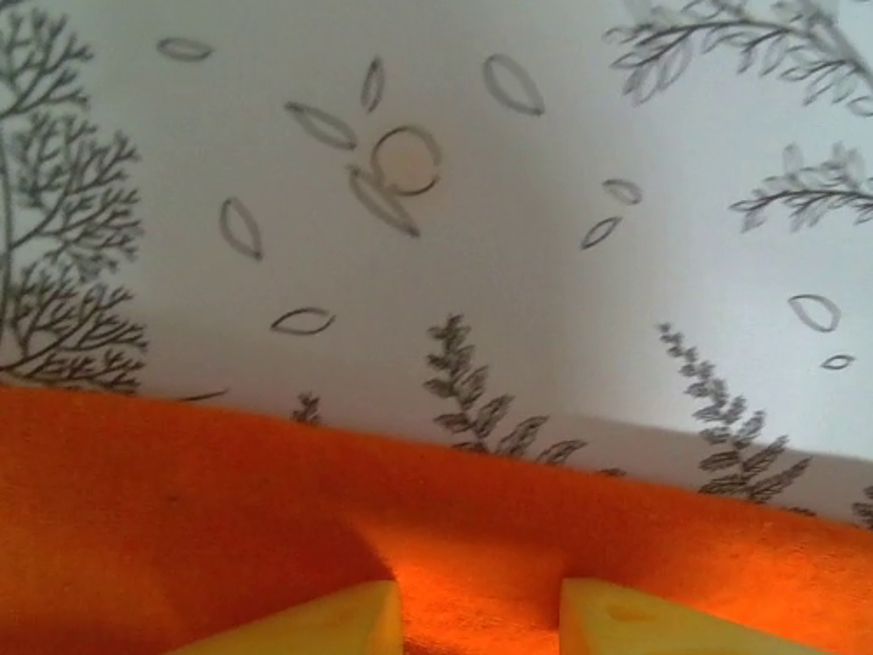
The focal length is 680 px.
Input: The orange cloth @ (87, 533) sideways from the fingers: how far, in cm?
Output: left: 4.4
